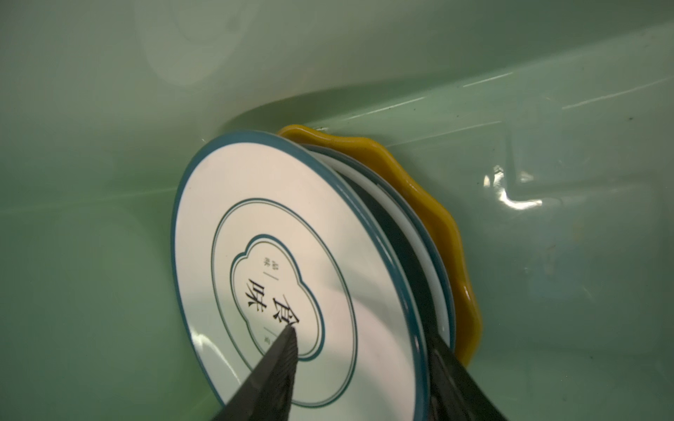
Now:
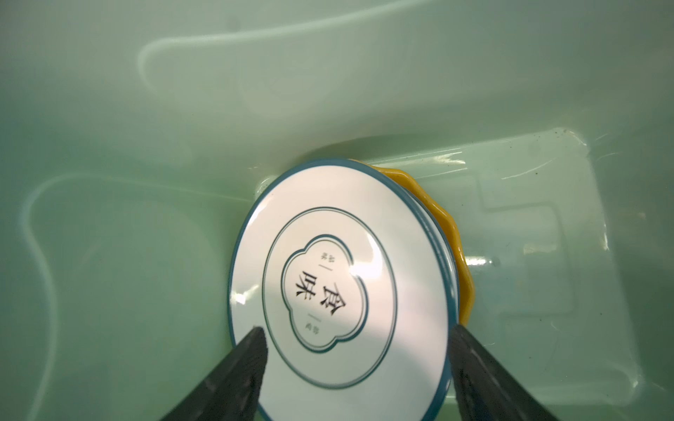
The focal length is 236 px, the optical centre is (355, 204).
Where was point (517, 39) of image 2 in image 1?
out of view
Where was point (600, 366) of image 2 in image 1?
out of view
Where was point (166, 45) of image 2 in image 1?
out of view
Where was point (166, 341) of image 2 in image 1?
[94, 385]
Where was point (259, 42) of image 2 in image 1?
out of view
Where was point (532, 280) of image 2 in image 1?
[586, 303]
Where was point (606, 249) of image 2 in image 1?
out of view
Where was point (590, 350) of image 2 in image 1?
[671, 408]
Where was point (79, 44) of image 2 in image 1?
out of view
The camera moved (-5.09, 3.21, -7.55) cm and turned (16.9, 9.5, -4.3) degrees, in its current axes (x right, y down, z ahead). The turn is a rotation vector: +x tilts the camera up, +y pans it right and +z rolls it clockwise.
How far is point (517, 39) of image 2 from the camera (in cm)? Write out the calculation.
Match in image 1: out of view, so can't triangulate
Depth by eye ≈ 11.0 cm
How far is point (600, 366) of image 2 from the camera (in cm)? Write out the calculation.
Match in image 1: out of view, so can't triangulate
Depth by eye ≈ 17.6 cm
